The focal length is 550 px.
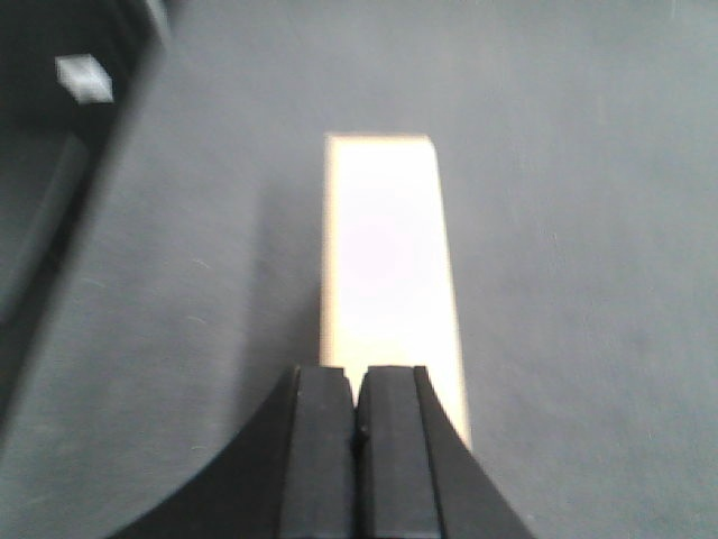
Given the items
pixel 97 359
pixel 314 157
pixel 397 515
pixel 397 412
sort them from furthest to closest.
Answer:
pixel 314 157, pixel 97 359, pixel 397 412, pixel 397 515

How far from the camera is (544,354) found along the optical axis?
0.40 meters

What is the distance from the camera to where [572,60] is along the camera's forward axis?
1.889 ft

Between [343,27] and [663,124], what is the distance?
1.080 ft

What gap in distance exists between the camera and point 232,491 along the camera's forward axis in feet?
0.25

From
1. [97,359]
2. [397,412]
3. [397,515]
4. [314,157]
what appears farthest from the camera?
[314,157]

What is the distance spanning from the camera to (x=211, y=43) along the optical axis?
0.54 m

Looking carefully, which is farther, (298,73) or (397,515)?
(298,73)

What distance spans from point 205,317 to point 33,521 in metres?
0.15

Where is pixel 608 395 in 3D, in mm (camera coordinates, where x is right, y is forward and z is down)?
(184, 390, 106)

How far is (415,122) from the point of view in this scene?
19.91 inches

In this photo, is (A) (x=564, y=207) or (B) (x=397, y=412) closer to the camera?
(B) (x=397, y=412)

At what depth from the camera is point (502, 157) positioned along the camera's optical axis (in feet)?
1.62

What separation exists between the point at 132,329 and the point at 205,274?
6.2 centimetres

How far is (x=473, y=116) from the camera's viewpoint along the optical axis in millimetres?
518

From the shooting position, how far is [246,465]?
82mm

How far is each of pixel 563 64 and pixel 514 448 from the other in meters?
0.40

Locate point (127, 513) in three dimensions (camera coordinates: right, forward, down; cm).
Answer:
(-12.7, 32.3, 15.7)

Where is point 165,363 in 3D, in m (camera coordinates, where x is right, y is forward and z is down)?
(-0.121, 0.371, 0.079)

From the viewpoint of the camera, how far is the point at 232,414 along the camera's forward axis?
0.36 meters

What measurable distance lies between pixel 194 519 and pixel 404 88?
1.638ft

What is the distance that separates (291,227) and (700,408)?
0.32m

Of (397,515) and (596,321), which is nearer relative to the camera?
(397,515)
